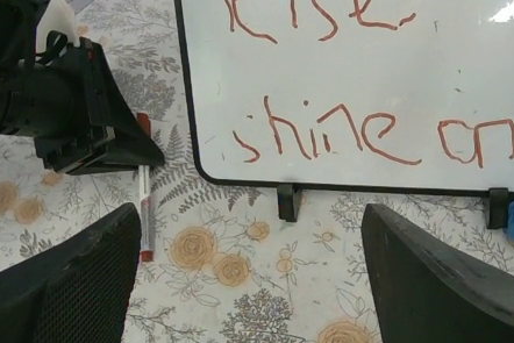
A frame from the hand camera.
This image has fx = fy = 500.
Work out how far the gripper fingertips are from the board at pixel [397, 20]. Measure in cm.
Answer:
About 24.5 cm
